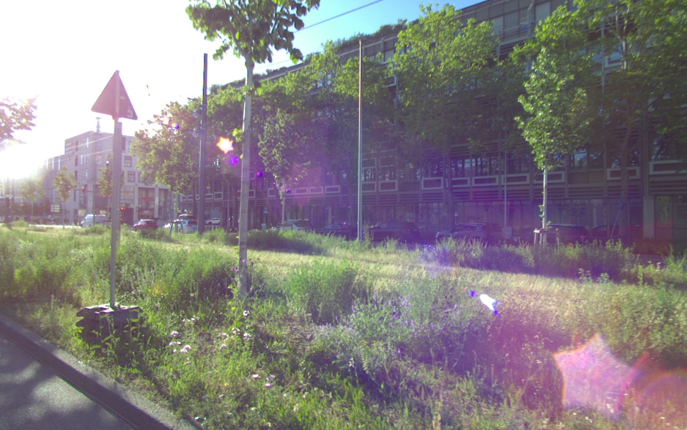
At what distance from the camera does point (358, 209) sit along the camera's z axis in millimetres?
17797

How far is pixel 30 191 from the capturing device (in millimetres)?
44393

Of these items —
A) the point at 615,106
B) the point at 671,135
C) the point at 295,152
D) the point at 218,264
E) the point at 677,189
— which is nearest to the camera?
the point at 218,264

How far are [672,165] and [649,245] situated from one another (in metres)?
8.33

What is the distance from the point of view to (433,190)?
41.3 meters

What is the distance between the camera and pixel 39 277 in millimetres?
6842

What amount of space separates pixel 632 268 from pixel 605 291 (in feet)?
11.7

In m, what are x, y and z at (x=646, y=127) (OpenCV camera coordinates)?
(17.65, -4.97, 26.31)

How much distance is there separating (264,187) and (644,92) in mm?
46812

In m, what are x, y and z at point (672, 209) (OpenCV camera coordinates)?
(21.18, -0.40, 29.33)

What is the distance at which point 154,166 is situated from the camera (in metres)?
56.3

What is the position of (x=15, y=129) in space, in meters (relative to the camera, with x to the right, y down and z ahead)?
(-9.20, -2.32, 11.45)

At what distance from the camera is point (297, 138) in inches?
781

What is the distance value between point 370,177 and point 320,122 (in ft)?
51.9

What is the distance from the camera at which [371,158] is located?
45613 millimetres

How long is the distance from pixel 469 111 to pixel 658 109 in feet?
35.5

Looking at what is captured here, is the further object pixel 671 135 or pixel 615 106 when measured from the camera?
pixel 671 135

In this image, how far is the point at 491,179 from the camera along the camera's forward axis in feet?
128

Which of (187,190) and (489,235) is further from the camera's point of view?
(489,235)

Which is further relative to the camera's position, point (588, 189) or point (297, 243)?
point (588, 189)

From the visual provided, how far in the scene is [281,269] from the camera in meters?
10.5

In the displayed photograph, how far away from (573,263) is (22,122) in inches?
587

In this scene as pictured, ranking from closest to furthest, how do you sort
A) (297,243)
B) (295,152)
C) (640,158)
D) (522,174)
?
(297,243)
(295,152)
(640,158)
(522,174)
